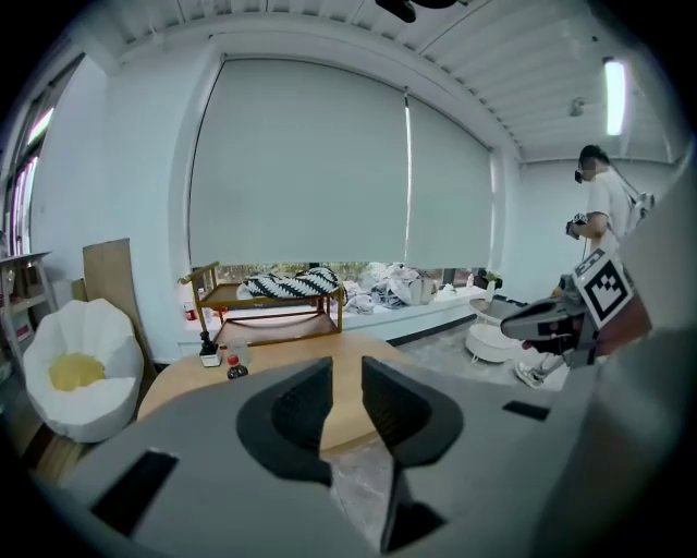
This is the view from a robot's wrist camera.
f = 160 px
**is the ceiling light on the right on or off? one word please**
on

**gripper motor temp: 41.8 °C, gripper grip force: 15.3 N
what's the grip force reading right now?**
the grip force is reading 15.3 N.

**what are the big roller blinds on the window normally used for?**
they're used to block sunlight and give privacy.

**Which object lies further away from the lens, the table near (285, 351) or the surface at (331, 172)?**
surface at (331, 172)

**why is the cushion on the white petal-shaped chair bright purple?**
it's not purple, it's yellow

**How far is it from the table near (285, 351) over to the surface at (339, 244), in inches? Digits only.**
32.6

